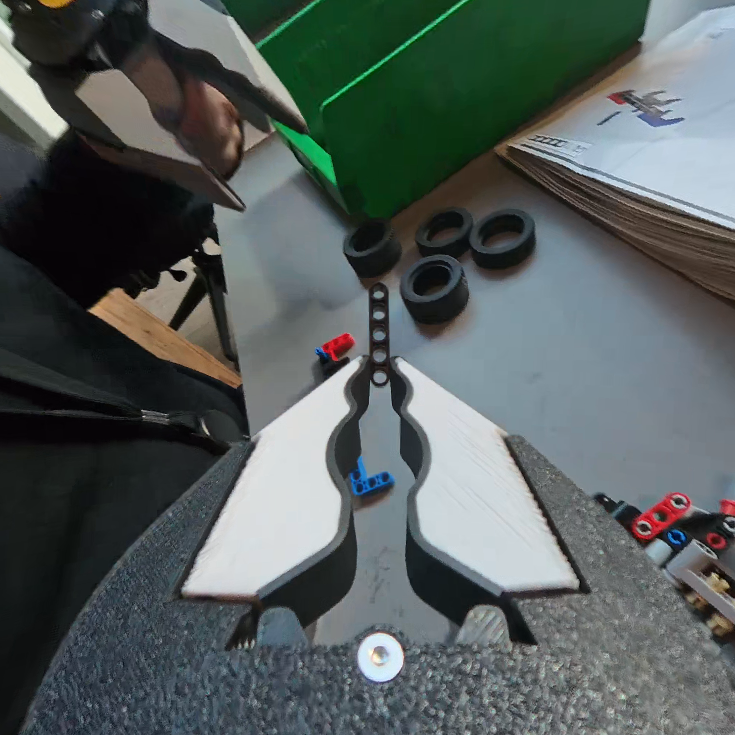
| nearer the camera, the bin at (x=448, y=60) or the book at (x=711, y=194) | The book. |
| lens-to-surface at (x=303, y=290) distance | 353 mm. |
| range delta the surface at (x=231, y=263) minus the surface at (x=64, y=1) | 203 mm. |
| the surface at (x=200, y=307) z-depth | 1786 mm. |
| nearer of the surface at (x=597, y=224) and the surface at (x=260, y=5) | The surface at (x=597, y=224). |
